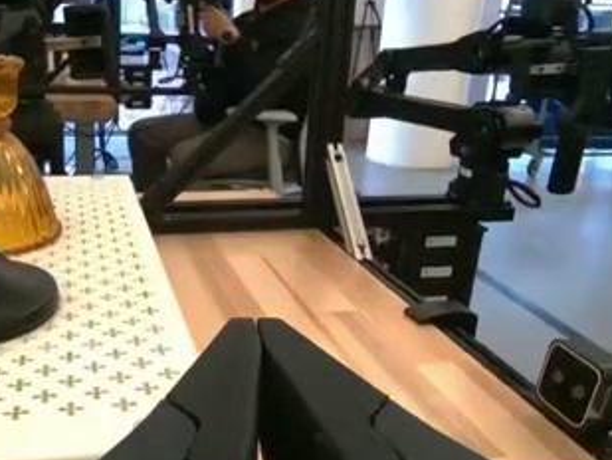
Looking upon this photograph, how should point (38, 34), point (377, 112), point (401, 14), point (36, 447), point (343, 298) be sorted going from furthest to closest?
1. point (401, 14)
2. point (377, 112)
3. point (343, 298)
4. point (38, 34)
5. point (36, 447)

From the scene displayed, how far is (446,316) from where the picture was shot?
66.4 centimetres

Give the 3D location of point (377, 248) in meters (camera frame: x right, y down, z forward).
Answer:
(0.104, 0.029, 1.022)

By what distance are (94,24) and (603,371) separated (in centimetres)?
49.1

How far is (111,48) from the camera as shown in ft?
1.87

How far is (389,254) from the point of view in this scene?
1028 millimetres

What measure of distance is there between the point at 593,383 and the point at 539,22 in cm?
58.4

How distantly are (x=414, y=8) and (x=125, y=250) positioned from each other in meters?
4.22

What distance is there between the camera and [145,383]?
21.1 centimetres

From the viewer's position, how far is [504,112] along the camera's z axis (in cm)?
97.0

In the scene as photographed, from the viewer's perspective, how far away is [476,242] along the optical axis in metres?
1.06

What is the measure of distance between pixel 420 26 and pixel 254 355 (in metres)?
4.42

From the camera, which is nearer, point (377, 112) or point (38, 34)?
point (38, 34)

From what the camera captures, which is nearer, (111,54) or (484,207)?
(111,54)

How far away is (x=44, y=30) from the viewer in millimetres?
545

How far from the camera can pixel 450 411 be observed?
0.51m

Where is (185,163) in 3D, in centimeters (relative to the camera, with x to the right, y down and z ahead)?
(-16.5, -9.0, 85.4)
